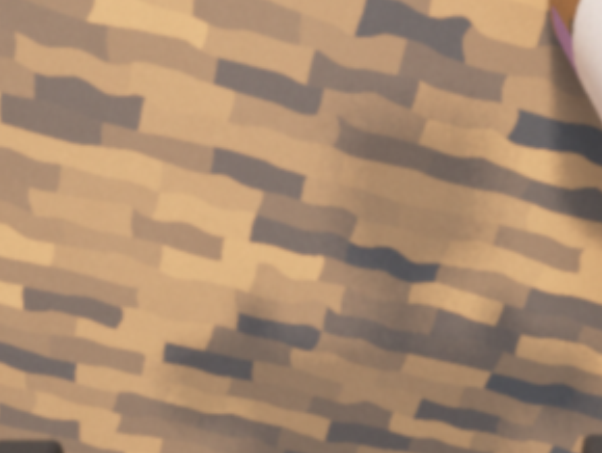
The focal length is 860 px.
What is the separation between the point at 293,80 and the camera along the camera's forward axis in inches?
11.29

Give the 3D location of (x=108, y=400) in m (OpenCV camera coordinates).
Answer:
(-0.078, 0.071, 0.357)

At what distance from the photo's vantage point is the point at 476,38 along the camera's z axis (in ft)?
0.897

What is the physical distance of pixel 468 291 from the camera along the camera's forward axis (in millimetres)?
315

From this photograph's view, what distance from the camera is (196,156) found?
30.3cm

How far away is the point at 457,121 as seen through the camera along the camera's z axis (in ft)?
0.939

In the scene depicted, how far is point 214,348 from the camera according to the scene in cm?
33.9

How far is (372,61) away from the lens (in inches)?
11.06

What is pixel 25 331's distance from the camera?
0.345 m

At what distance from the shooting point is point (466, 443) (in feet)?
1.144
